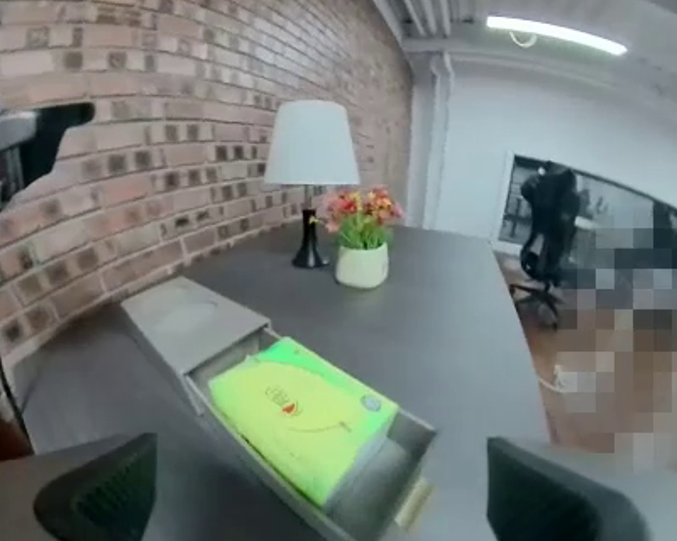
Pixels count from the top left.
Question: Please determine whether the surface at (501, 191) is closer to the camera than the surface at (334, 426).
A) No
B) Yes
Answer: A)

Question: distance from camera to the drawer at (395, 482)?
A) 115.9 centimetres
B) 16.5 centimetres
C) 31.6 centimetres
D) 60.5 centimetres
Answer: B)

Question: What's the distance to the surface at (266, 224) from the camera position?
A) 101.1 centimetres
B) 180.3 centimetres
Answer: A)

